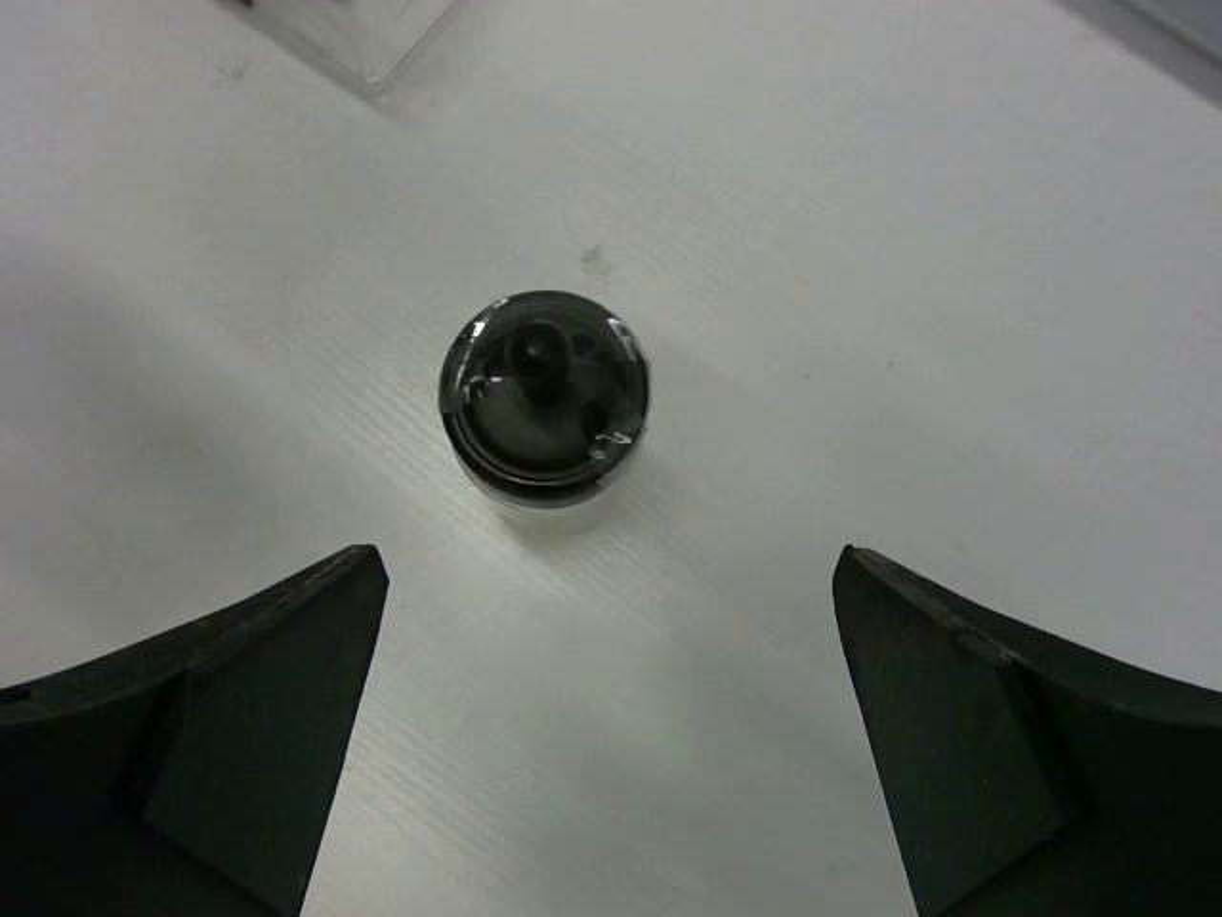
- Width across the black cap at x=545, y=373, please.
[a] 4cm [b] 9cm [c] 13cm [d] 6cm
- [d] 6cm
